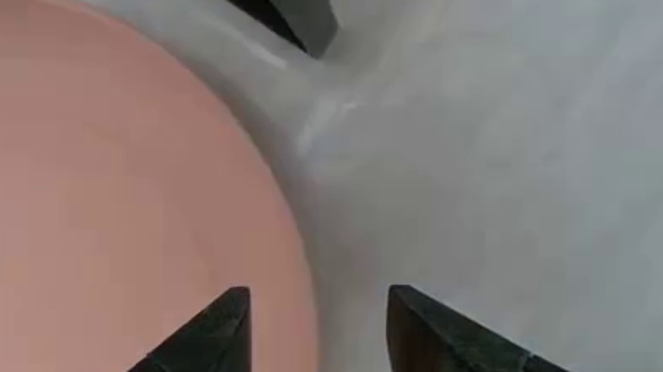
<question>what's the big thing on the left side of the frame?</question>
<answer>It's a round pink object, probably a plate.</answer>
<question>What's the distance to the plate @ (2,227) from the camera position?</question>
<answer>7.4 inches.</answer>
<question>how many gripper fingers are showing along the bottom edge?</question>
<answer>two</answer>
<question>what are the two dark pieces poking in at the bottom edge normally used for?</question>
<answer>gripping objects</answer>
